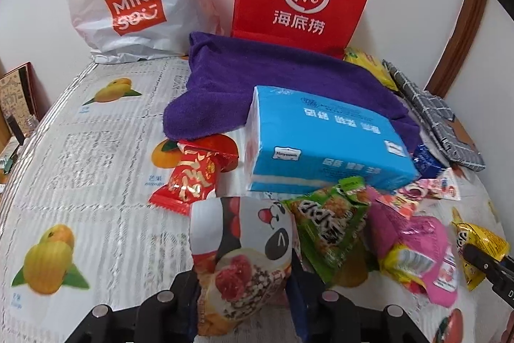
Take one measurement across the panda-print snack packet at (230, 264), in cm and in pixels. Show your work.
Real span ≈ 4.0 cm
Edges: (194, 268), (290, 259)
Span in pixels = √((290 − 194)² + (268 − 259)²) = 96 px
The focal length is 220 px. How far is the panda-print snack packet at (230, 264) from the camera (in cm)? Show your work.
Distance = focal length × real span ÷ span in pixels = 220 × 4.0 ÷ 96 = 9.2 cm
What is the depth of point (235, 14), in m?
0.292
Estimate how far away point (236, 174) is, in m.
0.197
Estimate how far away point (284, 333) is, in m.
0.127
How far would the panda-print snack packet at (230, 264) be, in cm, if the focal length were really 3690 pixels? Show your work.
Distance = focal length × real span ÷ span in pixels = 3690 × 4.0 ÷ 96 = 153.8 cm
